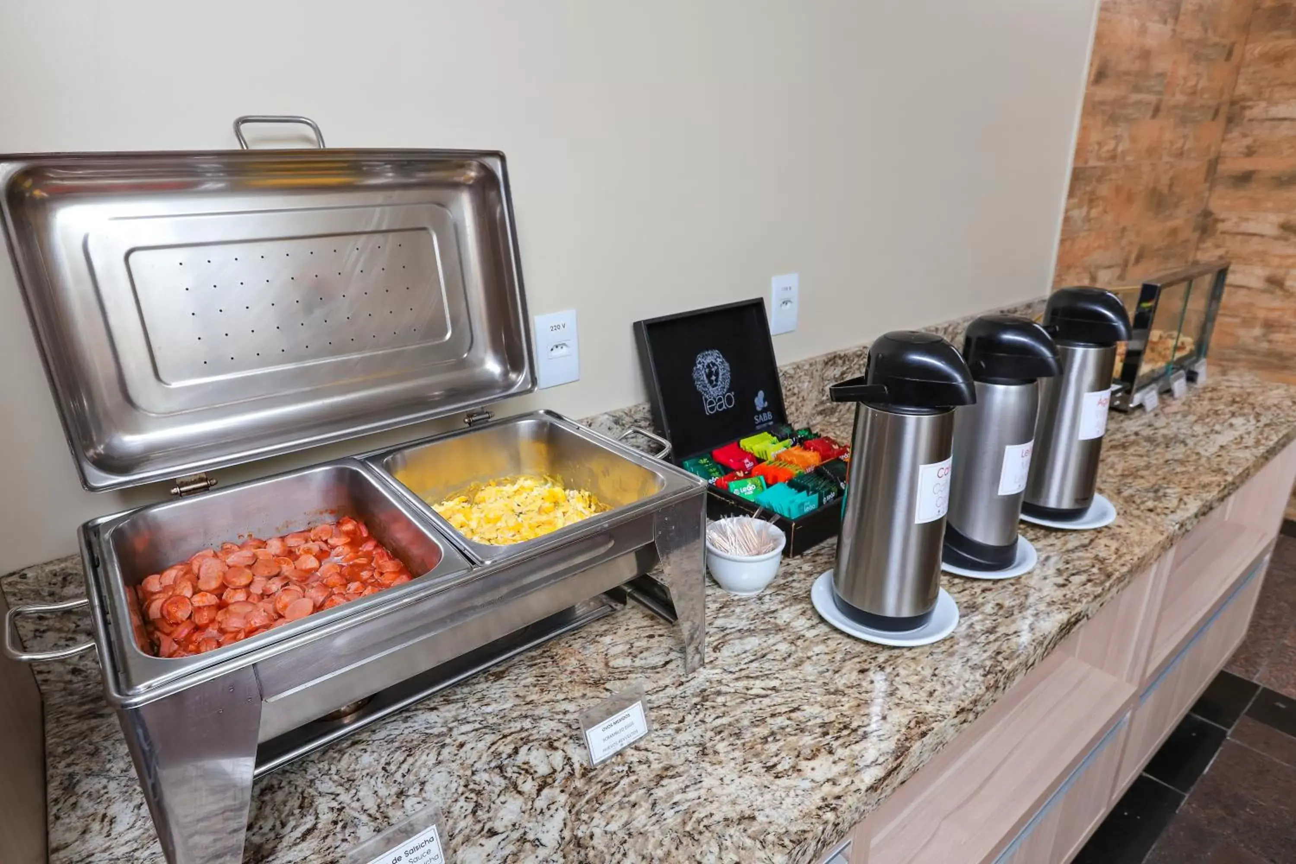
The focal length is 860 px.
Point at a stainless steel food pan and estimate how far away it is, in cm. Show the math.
Pixel: (261, 519)
Edge pixels: (105, 600), (416, 514)
Apparent span = √((416 - 105)² + (600 - 514)²) = 323 px
Real span ≈ 29.2 cm
Distance from the camera = focal length × real span / apparent span = 860 × 29.2 / 323 = 77.7 cm
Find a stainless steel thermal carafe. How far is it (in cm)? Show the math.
Pixel: (897, 478)
Edge pixels: (879, 628), (915, 333)
Apparent span = √((915 - 879)² + (628 - 333)²) = 297 px
Real span ≈ 28.5 cm
Distance from the camera = focal length × real span / apparent span = 860 × 28.5 / 297 = 82.5 cm
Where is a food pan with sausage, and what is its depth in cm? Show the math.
Pixel: (265, 561)
Edge pixels: (104, 595), (433, 527)
Apparent span = √((433 - 104)² + (595 - 527)²) = 336 px
Real span ≈ 29.9 cm
Distance from the camera = focal length × real span / apparent span = 860 × 29.9 / 336 = 76.5 cm
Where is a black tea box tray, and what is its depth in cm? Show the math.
Pixel: (722, 398)
Edge pixels: (678, 315), (800, 553)
Apparent span = √((800 - 678)² + (553 - 315)²) = 267 px
Real span ≈ 36.9 cm
Distance from the camera = focal length × real span / apparent span = 860 × 36.9 / 267 = 118.9 cm
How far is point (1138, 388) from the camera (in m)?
1.46
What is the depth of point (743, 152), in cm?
116.1
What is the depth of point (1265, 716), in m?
1.59
